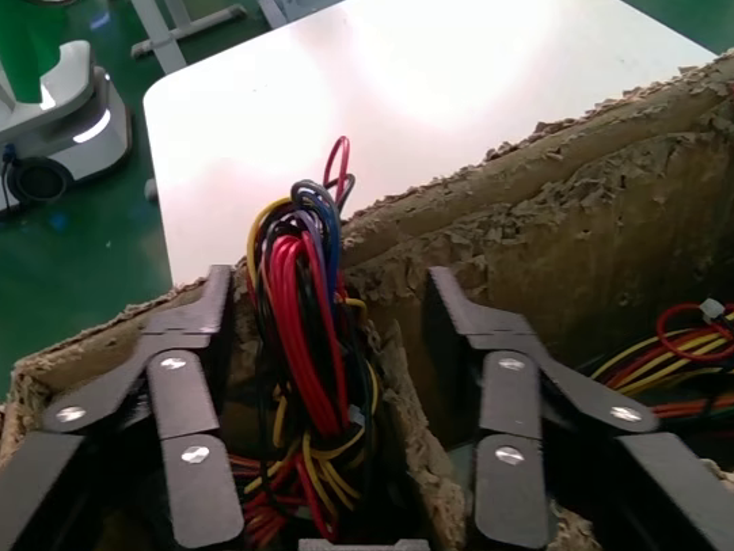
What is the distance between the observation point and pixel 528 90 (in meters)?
0.638

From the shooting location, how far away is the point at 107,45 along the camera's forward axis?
2548mm

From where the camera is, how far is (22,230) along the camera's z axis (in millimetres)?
1867

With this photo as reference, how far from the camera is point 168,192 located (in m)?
0.670

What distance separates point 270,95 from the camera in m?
0.751

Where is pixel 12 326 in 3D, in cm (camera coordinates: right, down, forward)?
(-102.0, 14.8, 158.8)

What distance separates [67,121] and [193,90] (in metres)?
1.181

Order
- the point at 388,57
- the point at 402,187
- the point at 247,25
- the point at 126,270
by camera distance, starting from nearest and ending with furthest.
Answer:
the point at 402,187 → the point at 388,57 → the point at 126,270 → the point at 247,25

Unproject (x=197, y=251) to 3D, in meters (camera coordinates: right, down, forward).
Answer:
(-0.177, -0.025, 0.599)

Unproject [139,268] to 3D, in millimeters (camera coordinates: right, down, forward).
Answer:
(-642, -21, 1599)

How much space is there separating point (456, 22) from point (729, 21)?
137.2 centimetres

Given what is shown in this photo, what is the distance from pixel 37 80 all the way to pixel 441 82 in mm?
1045

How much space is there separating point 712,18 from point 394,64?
1.461m

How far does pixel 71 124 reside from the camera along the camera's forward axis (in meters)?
1.736

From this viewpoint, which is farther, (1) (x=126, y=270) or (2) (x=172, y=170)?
(1) (x=126, y=270)

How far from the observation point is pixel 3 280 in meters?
1.728

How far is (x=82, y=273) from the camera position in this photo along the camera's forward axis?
1645mm

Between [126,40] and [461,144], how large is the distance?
2.432 m

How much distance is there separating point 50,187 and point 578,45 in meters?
1.698

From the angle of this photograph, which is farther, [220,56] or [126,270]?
[126,270]

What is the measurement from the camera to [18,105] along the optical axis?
5.562ft

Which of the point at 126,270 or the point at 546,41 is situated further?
the point at 126,270

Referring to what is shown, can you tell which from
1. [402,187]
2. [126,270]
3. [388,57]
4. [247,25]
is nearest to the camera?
[402,187]
